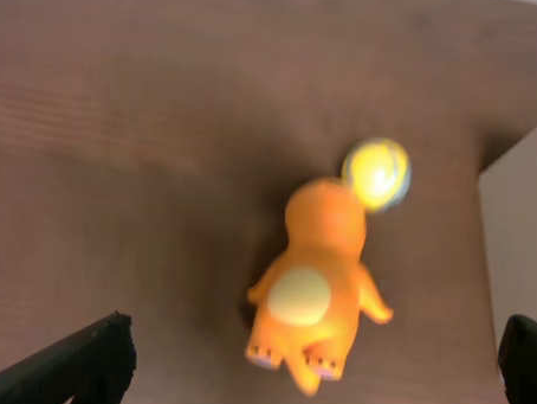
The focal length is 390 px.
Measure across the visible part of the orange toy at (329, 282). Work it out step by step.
Real span ≈ 12.3 cm
Edges: (289, 371), (363, 208)
Span in the image = √((363 - 289)² + (371 - 208)²) = 179 px
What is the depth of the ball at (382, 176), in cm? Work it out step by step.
Real span ≈ 5.7 cm
Edges: (358, 145), (401, 199)
Span in the image = √((401 - 358)² + (199 - 145)²) = 69 px
Depth = focal length × real span / span in the image = 390 × 5.7 / 69 = 32.2 cm
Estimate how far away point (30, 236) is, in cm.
28.7
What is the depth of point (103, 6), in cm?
39.5
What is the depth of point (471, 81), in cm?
44.6
